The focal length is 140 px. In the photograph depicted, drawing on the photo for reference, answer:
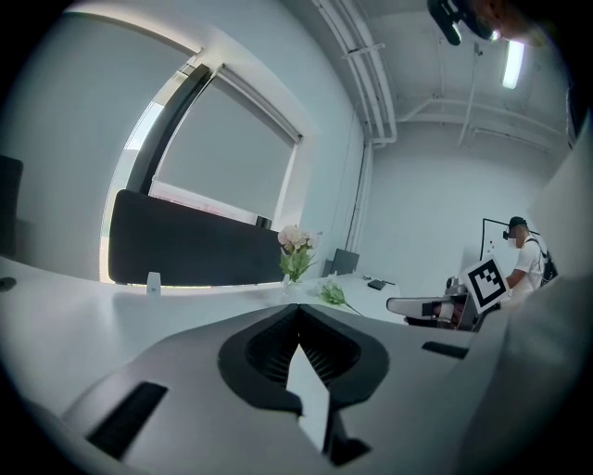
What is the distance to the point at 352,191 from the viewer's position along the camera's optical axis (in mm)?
1563

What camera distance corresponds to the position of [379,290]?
101.0 cm

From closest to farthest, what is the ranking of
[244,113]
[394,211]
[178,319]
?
[178,319], [244,113], [394,211]

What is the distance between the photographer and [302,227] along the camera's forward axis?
86.7cm

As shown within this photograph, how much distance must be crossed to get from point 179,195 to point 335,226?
3.999ft

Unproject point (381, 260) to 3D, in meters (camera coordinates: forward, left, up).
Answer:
(1.710, -1.156, -0.315)

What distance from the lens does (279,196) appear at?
936 mm

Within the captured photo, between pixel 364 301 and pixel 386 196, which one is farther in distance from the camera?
pixel 386 196

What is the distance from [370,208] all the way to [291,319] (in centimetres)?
213.0

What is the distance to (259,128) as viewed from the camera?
27.68 inches

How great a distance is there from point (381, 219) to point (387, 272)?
72.8 centimetres

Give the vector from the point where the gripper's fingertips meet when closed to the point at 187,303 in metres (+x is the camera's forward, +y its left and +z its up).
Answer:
(0.194, 0.301, -0.128)

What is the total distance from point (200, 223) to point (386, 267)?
202.9cm

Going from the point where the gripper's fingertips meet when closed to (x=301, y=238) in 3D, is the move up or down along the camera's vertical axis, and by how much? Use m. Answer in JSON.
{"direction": "up", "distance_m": 0.048}

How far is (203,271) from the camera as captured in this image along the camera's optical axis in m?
0.387

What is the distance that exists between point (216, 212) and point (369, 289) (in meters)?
1.182

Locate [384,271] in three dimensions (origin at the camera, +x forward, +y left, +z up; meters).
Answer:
(1.671, -1.185, -0.462)

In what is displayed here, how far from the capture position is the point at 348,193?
57.42 inches

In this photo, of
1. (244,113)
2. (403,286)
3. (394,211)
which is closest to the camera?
(244,113)

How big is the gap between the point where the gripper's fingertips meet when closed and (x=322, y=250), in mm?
1085

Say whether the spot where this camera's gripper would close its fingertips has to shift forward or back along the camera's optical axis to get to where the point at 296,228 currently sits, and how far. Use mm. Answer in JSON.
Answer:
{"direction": "forward", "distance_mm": 282}

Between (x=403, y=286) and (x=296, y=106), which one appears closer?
(x=296, y=106)

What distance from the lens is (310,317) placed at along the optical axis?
3.49 inches

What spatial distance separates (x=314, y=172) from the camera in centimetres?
87.3

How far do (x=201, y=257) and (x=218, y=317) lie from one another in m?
0.185

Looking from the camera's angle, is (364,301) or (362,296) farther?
(362,296)

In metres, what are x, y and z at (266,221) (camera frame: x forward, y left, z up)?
(0.953, 0.202, 0.109)
